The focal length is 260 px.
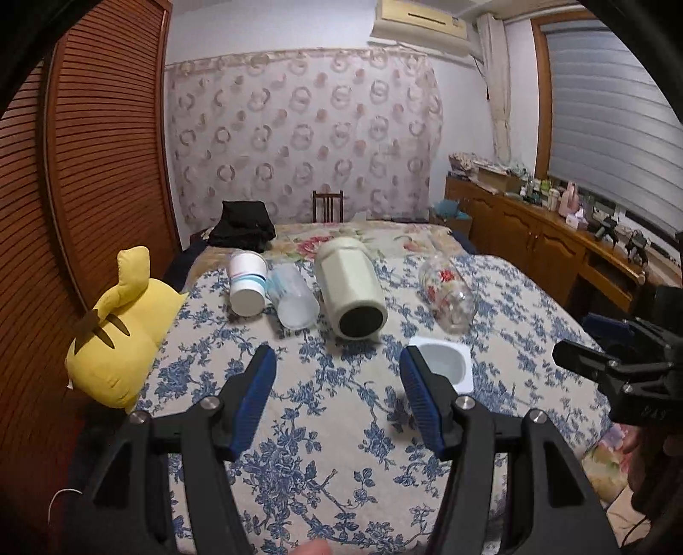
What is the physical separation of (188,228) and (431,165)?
86.31 inches

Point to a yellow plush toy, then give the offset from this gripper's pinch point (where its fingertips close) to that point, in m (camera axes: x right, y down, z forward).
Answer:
(122, 335), offset (-0.488, 0.082, 0.299)

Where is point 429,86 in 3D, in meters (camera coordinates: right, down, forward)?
(0.750, -1.648, 1.637)

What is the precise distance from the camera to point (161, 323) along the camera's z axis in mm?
540

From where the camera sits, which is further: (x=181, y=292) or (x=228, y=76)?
(x=228, y=76)

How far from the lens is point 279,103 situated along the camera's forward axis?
1.618 metres

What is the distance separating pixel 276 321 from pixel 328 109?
1.941m

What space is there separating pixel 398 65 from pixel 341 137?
32.46 inches

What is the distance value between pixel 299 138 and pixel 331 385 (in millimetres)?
1988

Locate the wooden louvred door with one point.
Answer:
(85, 170)

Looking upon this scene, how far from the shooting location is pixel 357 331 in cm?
31.1

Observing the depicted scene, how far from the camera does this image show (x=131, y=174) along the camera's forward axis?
2.311 feet

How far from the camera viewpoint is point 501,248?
5.004ft

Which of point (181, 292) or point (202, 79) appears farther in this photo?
point (202, 79)

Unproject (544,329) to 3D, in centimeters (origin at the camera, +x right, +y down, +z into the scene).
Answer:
(33.3, 7.4, 32.5)

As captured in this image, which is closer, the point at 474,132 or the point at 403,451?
the point at 403,451

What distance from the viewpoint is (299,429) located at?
0.215 meters

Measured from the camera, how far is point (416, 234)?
1380 mm

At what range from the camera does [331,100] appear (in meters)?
1.665
